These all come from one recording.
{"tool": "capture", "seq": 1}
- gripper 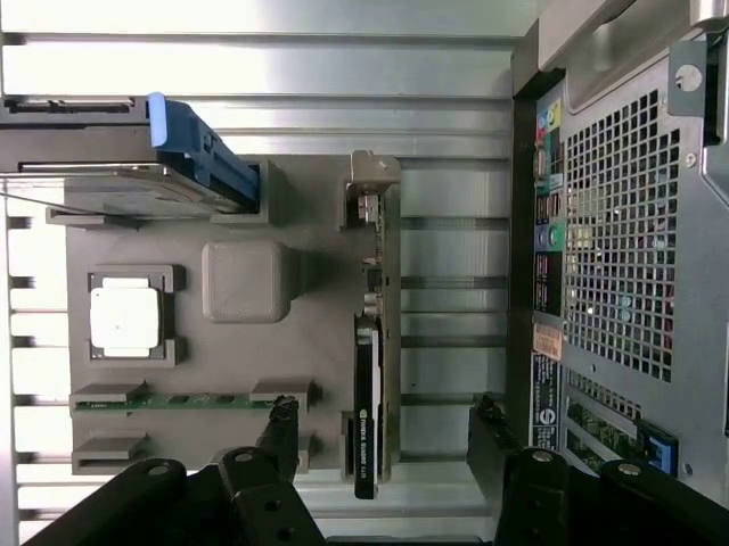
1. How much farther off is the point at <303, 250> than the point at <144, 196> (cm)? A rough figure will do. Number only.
10
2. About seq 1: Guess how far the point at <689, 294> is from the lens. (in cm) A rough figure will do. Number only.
15
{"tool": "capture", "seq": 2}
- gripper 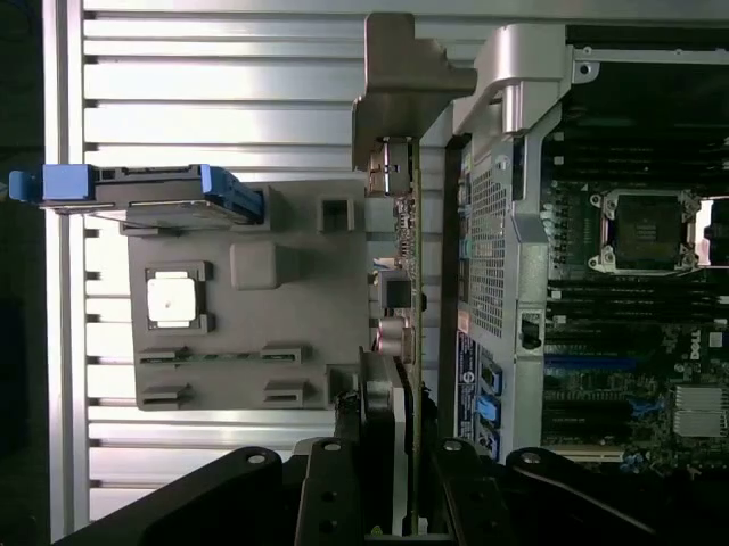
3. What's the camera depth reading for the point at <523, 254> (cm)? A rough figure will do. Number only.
25
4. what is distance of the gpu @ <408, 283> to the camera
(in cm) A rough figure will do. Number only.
14
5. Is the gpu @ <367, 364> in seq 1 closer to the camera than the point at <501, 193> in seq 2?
Yes
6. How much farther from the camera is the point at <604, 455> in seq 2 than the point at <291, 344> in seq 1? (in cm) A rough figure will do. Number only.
10
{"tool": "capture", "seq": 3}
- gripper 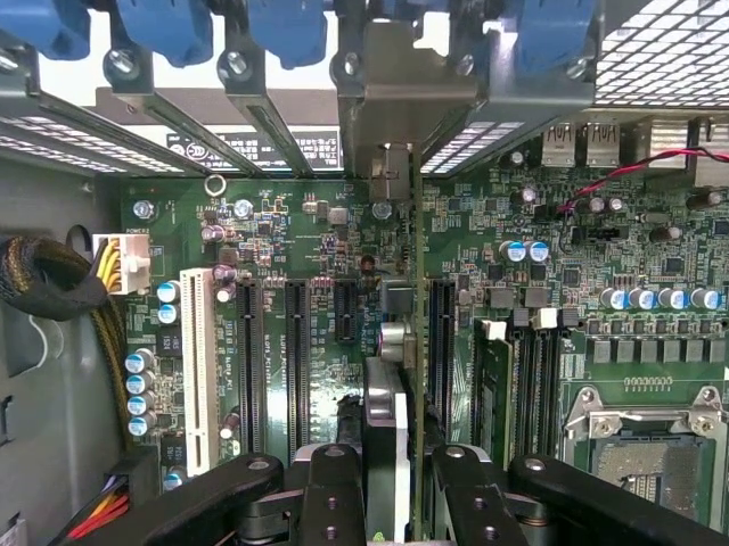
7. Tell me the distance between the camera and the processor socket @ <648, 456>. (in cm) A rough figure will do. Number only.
20
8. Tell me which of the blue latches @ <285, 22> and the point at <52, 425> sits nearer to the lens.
blue latches @ <285, 22>
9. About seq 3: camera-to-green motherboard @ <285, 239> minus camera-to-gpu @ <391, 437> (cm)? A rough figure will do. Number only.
7
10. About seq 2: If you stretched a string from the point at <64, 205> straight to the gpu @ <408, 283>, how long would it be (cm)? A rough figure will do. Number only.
23
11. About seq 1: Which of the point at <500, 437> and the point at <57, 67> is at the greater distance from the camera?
point at <57, 67>
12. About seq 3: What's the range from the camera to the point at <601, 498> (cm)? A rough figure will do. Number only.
9
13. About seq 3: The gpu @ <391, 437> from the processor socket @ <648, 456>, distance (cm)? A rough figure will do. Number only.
15
